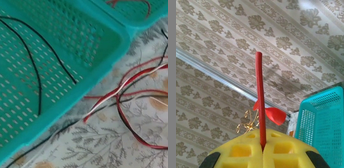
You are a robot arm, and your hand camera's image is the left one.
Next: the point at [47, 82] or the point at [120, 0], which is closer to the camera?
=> the point at [47, 82]
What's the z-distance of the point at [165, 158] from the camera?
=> 14.0 in
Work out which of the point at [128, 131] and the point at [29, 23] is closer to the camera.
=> the point at [128, 131]
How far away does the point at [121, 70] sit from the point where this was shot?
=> 17.1 in
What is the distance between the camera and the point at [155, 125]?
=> 15.1 in
